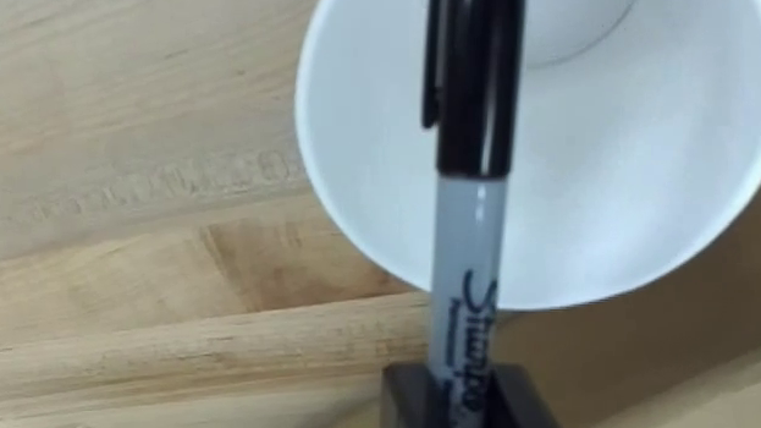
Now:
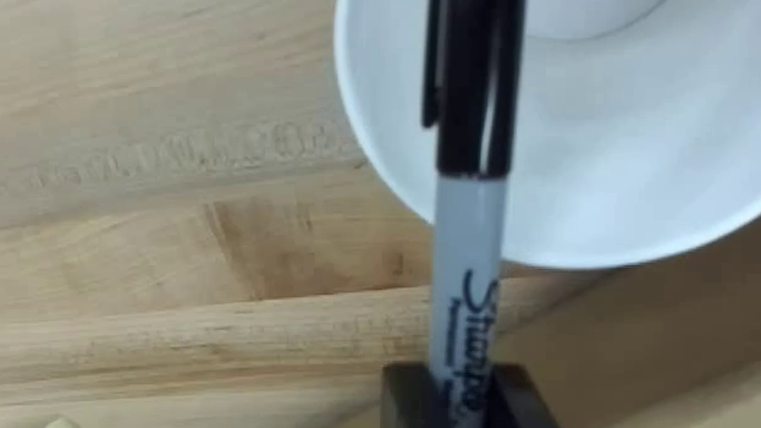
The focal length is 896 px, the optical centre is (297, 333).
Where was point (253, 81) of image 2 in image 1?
[236, 113]
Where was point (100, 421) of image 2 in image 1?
[116, 427]
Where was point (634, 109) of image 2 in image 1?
[585, 143]
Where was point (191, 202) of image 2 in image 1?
[185, 225]
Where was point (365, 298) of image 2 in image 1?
[356, 306]
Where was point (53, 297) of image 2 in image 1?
[63, 317]
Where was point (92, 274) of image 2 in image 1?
[98, 295]
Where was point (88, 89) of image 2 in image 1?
[81, 128]
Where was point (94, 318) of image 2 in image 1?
[103, 334]
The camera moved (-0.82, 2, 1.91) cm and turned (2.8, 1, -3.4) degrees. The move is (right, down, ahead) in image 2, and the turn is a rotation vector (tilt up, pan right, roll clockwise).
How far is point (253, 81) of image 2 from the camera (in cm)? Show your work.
Same point in image 1: (236, 113)
Lens distortion: small
Without the rotation = (236, 113) rotated by (-2.8, -1, 3.4) degrees = (233, 155)
Disparity in y = 155 − 81 = 74 px
Pixels from centre = 155 − 333 = -178 px
Depth = (focal length × move down − pixels from centre × move ahead) / disparity = (896 × 2 − (-178) × 1.91) / 74 = (1792 − (-339.98)) / 74 = 2131.98 / 74 = 28.8 cm
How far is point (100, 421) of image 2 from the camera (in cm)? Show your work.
Same point in image 1: (116, 427)
Lens distortion: small
Without the rotation = (116, 427) rotated by (-2.8, -1, 3.4) degrees = (92, 460)
Disparity in y = 460 − 421 = 39 px
Pixels from centre = 460 − 333 = 127 px
Depth = (focal length × move down − pixels from centre × move ahead) / disparity = (896 × 2 − 127 × 1.91) / 39 = (1792 − 242.57) / 39 = 1549.43 / 39 = 39.7 cm
